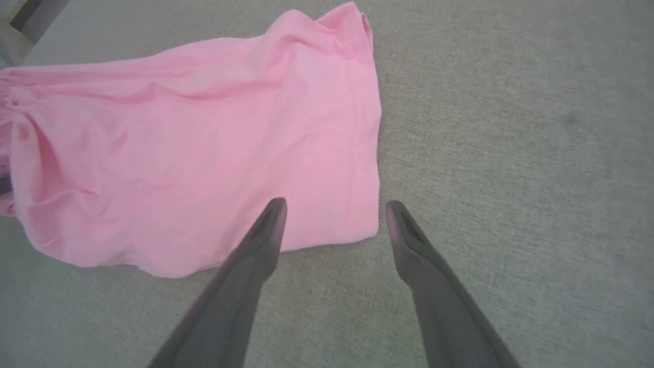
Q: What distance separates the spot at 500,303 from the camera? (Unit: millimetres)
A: ~123 millimetres
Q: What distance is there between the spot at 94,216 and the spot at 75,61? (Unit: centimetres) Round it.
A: ~22 centimetres
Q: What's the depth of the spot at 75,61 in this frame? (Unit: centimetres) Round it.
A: ~27 centimetres
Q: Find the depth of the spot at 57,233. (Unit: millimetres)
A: ~179 millimetres
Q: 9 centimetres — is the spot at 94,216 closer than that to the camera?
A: No
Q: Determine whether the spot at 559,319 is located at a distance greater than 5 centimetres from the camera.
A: Yes
